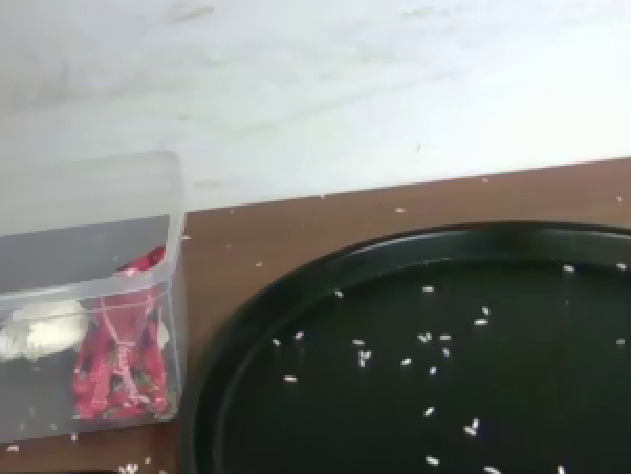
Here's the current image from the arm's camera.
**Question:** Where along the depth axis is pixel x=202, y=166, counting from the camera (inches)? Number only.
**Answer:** 24.0

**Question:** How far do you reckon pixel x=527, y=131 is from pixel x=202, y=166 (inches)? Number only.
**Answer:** 11.3

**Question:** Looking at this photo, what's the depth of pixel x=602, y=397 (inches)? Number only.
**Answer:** 14.3

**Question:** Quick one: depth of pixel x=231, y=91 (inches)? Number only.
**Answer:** 22.9

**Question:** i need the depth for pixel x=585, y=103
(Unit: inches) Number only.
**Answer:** 24.9

